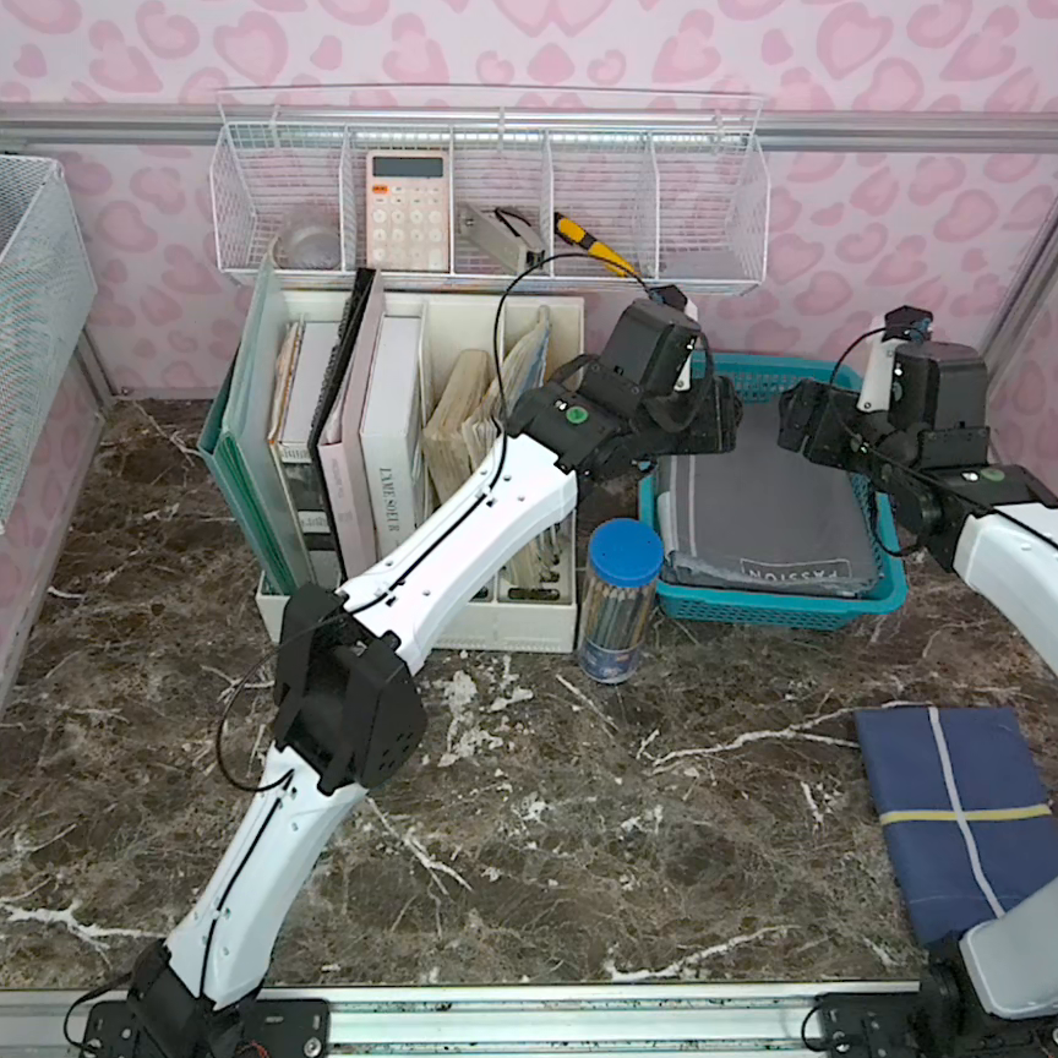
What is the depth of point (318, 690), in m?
0.61
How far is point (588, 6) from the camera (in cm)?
90.0
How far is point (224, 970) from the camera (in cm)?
63.2
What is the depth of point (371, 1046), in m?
0.76
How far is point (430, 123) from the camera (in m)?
0.95
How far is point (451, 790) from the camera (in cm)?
89.0
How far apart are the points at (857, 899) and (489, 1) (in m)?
0.91
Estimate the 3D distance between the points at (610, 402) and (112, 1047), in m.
0.66
